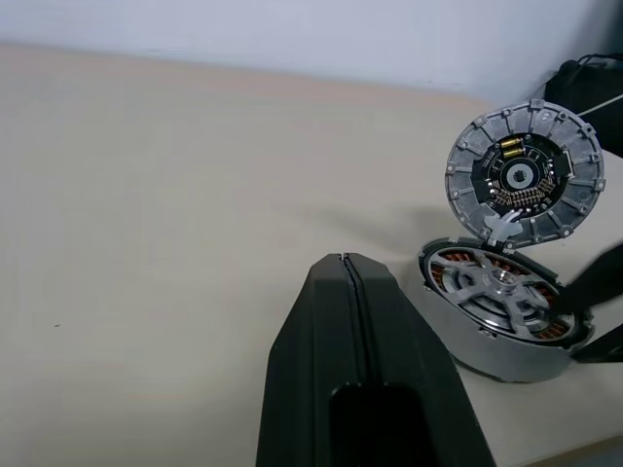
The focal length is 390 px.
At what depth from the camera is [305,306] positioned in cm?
7.4

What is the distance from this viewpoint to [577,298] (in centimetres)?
18.8

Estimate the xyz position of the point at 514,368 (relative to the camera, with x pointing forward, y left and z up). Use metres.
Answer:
(0.186, -0.098, -0.061)

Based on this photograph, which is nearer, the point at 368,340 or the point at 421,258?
the point at 368,340

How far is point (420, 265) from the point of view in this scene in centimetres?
21.2

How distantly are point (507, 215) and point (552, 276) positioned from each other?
1.71 inches

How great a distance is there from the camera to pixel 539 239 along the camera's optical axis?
22.9cm

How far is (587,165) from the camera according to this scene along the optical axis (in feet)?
0.677

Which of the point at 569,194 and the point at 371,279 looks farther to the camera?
the point at 569,194

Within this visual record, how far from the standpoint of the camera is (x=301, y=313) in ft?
0.245

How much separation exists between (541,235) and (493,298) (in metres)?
0.058

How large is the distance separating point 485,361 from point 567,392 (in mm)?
48

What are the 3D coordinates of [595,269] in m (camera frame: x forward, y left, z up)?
(0.182, -0.135, -0.013)

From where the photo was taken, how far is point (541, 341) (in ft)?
0.596

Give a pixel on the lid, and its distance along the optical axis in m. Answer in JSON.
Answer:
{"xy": [525, 180], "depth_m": 0.223}

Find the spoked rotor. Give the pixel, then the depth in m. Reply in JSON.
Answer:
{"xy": [498, 292], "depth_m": 0.207}

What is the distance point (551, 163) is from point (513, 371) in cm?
11.7

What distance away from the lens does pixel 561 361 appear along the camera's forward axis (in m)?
0.185
